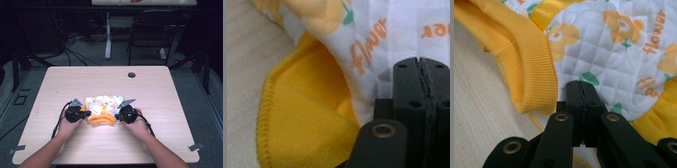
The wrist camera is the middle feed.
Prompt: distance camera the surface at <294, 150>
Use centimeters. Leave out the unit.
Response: 9.0

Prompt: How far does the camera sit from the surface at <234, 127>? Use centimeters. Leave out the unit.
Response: 11.7

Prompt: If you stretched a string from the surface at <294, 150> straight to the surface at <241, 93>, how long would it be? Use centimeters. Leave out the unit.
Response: 4.4

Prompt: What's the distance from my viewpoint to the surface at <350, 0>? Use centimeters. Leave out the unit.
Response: 9.6

